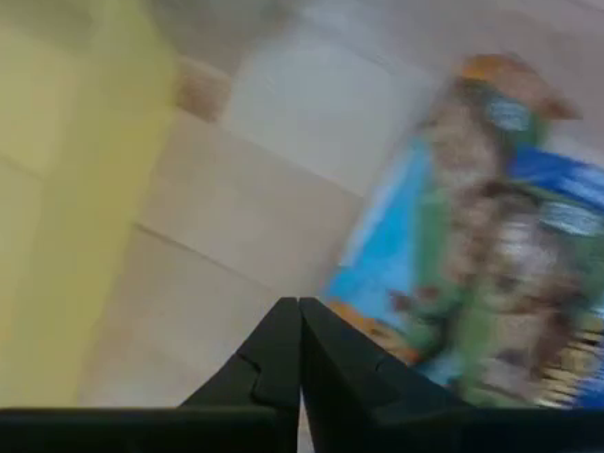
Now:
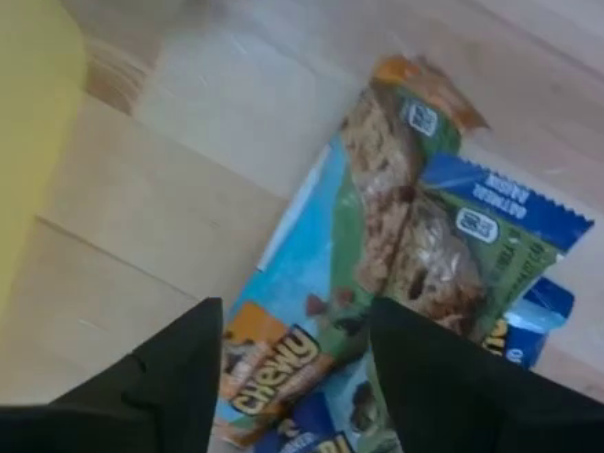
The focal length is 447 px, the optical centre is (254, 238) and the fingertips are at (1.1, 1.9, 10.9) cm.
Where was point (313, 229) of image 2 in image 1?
[397, 227]
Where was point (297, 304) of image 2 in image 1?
[381, 300]
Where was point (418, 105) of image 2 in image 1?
[505, 100]
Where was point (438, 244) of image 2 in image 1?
[528, 239]
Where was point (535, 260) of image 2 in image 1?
out of view
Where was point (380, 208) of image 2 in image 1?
[465, 204]
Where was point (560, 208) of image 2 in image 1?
out of view
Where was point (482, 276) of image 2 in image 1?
[577, 269]
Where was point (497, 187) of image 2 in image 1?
[595, 181]
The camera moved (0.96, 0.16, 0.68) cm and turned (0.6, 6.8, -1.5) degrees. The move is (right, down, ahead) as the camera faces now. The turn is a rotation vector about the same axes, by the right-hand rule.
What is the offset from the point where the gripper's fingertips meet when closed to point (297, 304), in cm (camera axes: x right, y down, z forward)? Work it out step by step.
In image 1: (381, 300)
Lens distortion: small
Corrected for the turn = (381, 300) rotated by (-0.6, -6.8, 1.5) degrees = (324, 306)
Disparity in x = 324 - 297 = 27 px
Pixels from centre = 324 - 254 = 70 px
Depth = (focal length * move right - pixels from centre * move ahead) / disparity = (447 * 0.96 - 70 * 0.68) / 27 = (429.12 - 47.6) / 27 = 381.52 / 27 = 14.1 cm
Right of the camera = (x - centre x) * depth / focal length = (297 - 254) * 14.1 / 447 = 1.4 cm
Down from the camera = (y - centre y) * depth / focal length = (304 - 238) * 14.1 / 447 = 2.1 cm
From the fingertips = (right, down, depth) - fingertips = (1.4, 2.1, 14.1) - (1.1, 1.9, 10.9) = (0.3, 0.2, 3.2) cm
Would the fingertips close on that exact spot? no
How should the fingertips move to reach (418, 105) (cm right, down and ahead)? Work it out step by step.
In image 1: (505, 100)
Lens distortion: small
Corrected for the turn = (505, 100) rotated by (-0.6, -6.8, 1.5) degrees = (442, 118)
Disparity in x = 442 - 418 = 24 px
Pixels from centre = 442 - 254 = 188 px
Depth = (focal length * move right - pixels from centre * move ahead) / disparity = (447 * 0.96 - 188 * 0.68) / 24 = (429.12 - 127.84) / 24 = 301.28 / 24 = 12.6 cm
Right of the camera = (x - centre x) * depth / focal length = (418 - 254) * 12.6 / 447 = 4.6 cm
Down from the camera = (y - centre y) * depth / focal length = (105 - 238) * 12.6 / 447 = -3.7 cm
From the fingertips = (right, down, depth) - fingertips = (4.6, -3.7, 12.6) - (1.1, 1.9, 10.9) = (3.5, -5.6, 1.7) cm
Would the fingertips close on that exact spot? no
